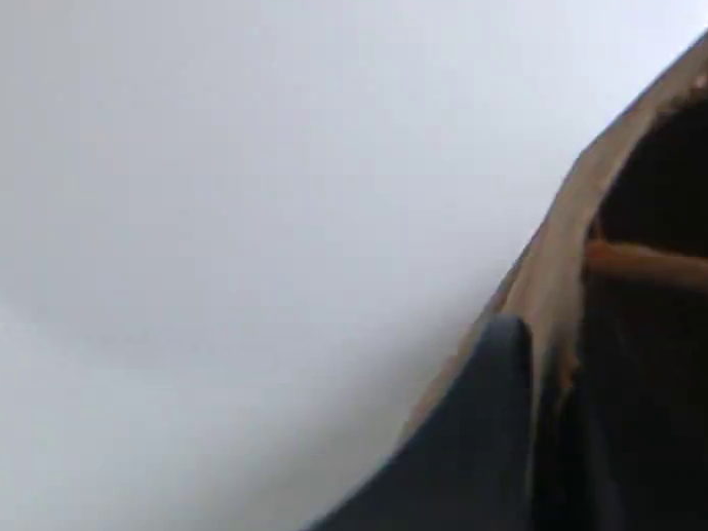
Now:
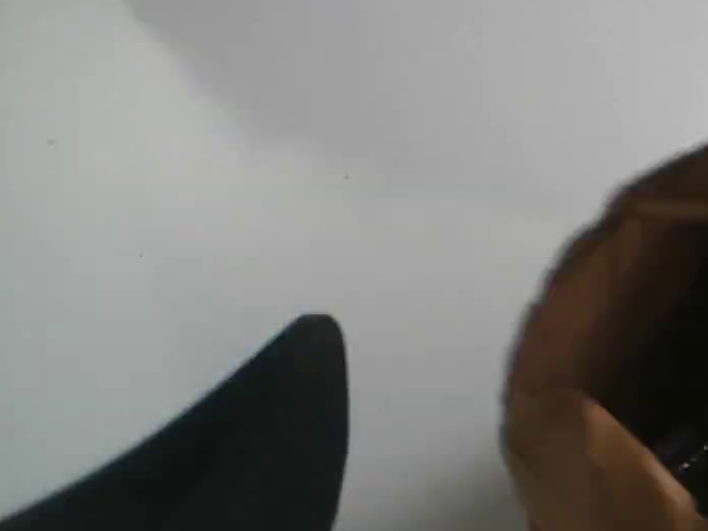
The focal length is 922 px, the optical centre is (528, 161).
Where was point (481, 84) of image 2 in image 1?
[408, 56]
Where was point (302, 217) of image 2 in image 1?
[193, 238]
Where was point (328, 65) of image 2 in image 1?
[214, 40]
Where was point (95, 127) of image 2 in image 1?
out of view
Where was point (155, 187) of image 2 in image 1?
[1, 212]
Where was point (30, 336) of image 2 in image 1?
out of view
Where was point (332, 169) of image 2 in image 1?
[228, 175]
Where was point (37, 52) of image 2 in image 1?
out of view
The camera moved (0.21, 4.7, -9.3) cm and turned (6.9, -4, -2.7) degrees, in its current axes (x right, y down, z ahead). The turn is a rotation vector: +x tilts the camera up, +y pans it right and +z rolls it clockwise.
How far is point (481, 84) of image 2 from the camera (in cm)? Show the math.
Same point in image 1: (408, 56)
Lens distortion: small
Without the rotation = (408, 56) rotated by (-6.9, 4, 2.7) degrees = (476, 164)
Parallax in y = 164 - 84 = 80 px
Pixels from centre = 164 - 161 = 3 px
Depth = (focal length × move down - pixels from centre × move ahead) / parallax = (922 × 4.7 - 3 × (-9.3)) / 80 = (4333.4 - (-27.9)) / 80 = 4361.3 / 80 = 54.5 cm
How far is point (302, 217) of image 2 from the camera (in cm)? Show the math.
Same point in image 1: (193, 238)
Lens distortion: small
Without the rotation = (193, 238) rotated by (-6.9, 4, 2.7) degrees = (254, 334)
Parallax in y = 334 - 217 = 117 px
Pixels from centre = 334 - 161 = 173 px
Depth = (focal length × move down - pixels from centre × move ahead) / parallax = (922 × 4.7 - 173 × (-9.3)) / 117 = (4333.4 - (-1608.9)) / 117 = 5942.3 / 117 = 50.8 cm
